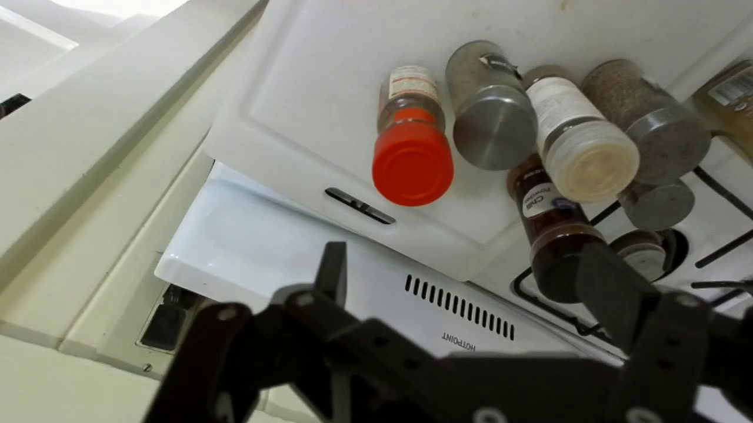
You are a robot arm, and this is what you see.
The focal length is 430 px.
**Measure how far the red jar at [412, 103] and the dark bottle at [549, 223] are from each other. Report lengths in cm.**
12.5

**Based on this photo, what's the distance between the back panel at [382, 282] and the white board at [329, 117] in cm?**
18.5

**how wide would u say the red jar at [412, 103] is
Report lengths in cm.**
3.7

